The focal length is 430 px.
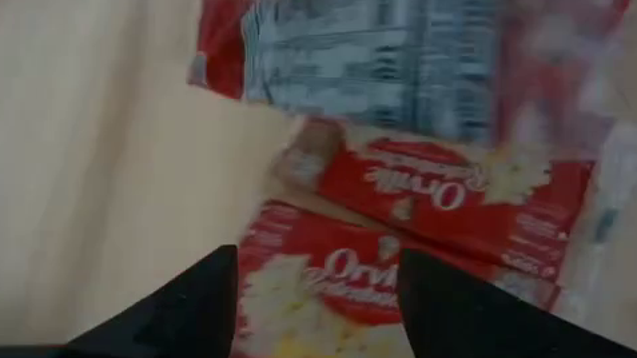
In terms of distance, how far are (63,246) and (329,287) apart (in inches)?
7.42

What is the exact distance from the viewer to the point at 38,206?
0.30 metres

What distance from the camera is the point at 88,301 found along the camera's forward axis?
0.829ft

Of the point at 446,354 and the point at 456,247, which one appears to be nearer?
the point at 446,354

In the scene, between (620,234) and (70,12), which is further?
(70,12)

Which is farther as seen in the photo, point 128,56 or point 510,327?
point 128,56

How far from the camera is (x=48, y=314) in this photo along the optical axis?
253 millimetres

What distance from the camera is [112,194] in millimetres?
288

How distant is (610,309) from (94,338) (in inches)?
8.92

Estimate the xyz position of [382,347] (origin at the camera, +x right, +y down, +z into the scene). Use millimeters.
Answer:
(28, 74, 188)

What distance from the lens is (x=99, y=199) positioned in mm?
288

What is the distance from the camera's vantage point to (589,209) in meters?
0.23

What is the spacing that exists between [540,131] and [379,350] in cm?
14.6

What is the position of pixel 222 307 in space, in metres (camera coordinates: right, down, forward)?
(-0.019, 0.026, 0.085)

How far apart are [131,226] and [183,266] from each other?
50mm

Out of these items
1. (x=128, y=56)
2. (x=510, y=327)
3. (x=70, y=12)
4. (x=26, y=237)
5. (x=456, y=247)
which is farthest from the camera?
(x=70, y=12)

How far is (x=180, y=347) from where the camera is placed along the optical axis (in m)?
0.06

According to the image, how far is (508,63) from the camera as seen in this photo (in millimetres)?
264

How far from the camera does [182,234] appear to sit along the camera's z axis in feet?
0.87

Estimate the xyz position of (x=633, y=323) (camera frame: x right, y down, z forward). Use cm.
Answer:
(14.2, 6.6, 20.3)

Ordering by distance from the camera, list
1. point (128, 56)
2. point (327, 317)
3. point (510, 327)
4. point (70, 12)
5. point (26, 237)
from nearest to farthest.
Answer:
point (510, 327) < point (327, 317) < point (26, 237) < point (128, 56) < point (70, 12)

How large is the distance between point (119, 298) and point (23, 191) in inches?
5.14

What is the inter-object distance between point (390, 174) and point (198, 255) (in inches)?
4.83
